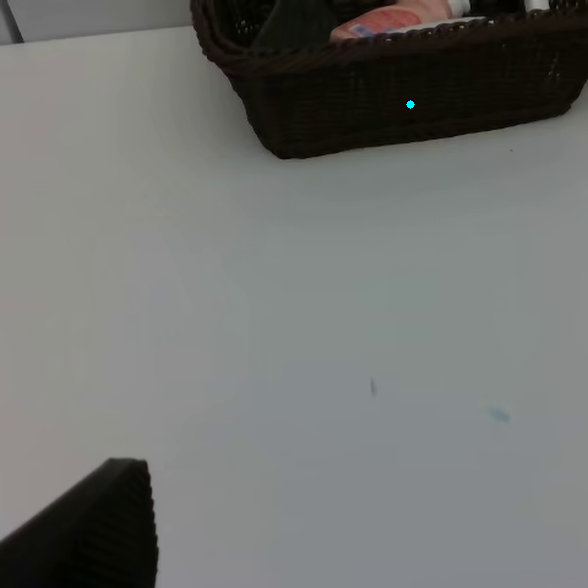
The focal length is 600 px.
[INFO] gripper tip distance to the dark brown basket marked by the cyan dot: 0.433 meters
